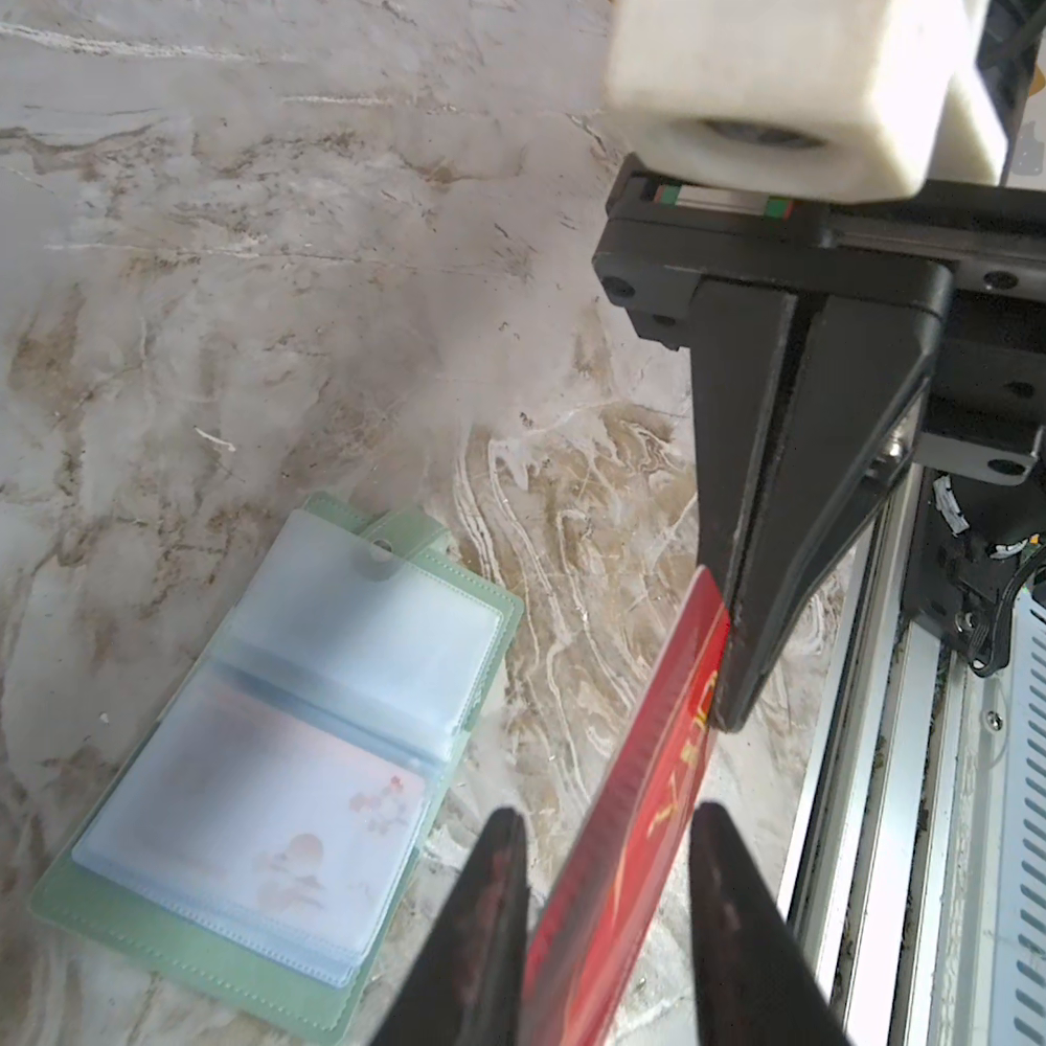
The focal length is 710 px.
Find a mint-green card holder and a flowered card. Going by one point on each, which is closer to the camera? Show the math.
Mint-green card holder: pixel (364, 629), depth ≈ 28.0 cm
Flowered card: pixel (267, 824), depth ≈ 24.2 cm
Depths: 24.2 < 28.0
Closer: flowered card
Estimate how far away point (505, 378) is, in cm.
38.2
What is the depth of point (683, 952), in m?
0.283
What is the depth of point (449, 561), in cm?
31.6
